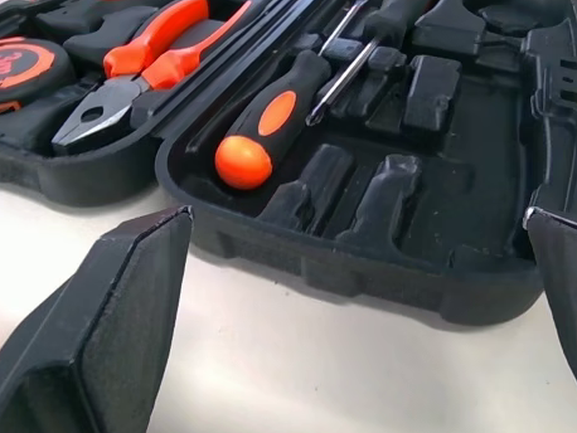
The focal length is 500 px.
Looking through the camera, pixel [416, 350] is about 15.6 centimetres away.
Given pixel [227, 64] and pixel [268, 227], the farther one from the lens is pixel [227, 64].
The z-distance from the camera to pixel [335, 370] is 15.4 centimetres.
